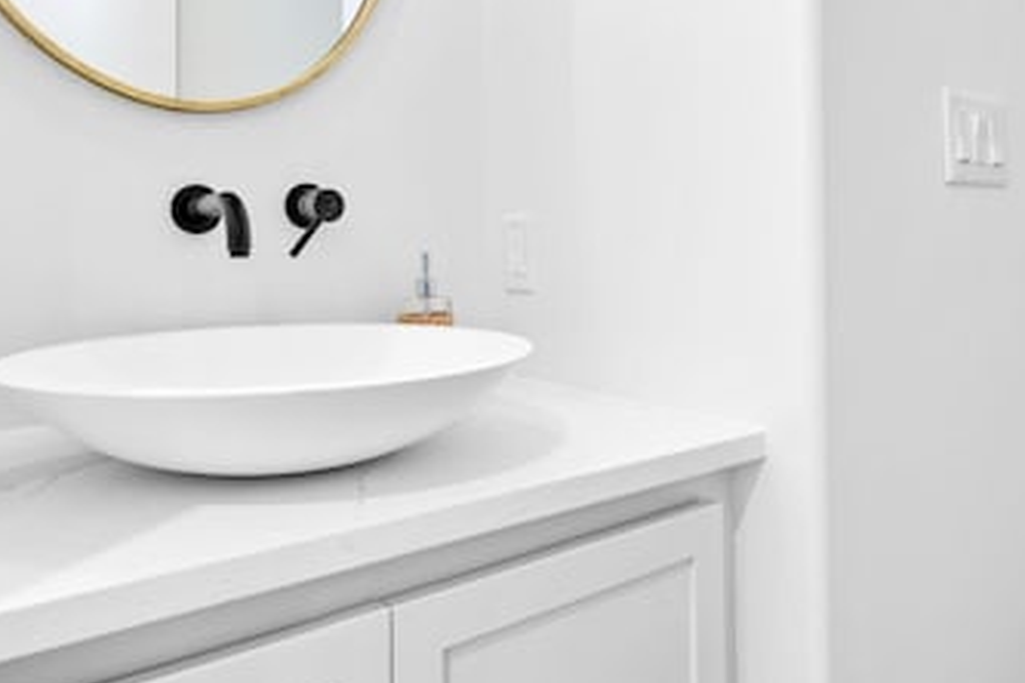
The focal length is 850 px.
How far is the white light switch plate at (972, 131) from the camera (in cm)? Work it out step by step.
Edge pixels: (973, 93), (976, 187)
Real size ≈ 12.3 cm
Size in pixels = √((976 - 973)² + (187 - 93)²) = 94 px
Depth = focal length · real size / size in pixels = 850 · 12.3 / 94 = 111.2 cm
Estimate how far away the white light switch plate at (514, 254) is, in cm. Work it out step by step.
Edge pixels: (515, 213), (516, 295)
Real size ≈ 12.4 cm
Size in pixels = √((516 - 515)² + (295 - 213)²) = 82 px
Depth = focal length · real size / size in pixels = 850 · 12.4 / 82 = 128.5 cm
